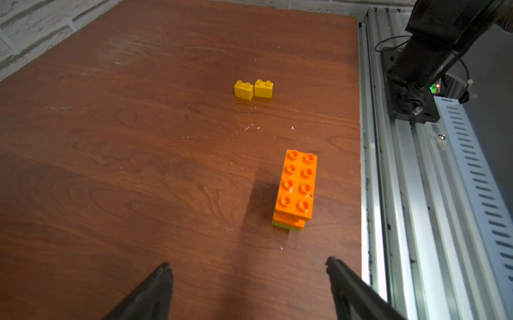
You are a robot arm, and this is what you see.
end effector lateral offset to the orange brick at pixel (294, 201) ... Right: 3.9cm.
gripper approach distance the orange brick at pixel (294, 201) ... 7.3cm.
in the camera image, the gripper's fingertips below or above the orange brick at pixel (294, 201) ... Below.
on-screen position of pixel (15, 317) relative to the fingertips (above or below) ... Below.
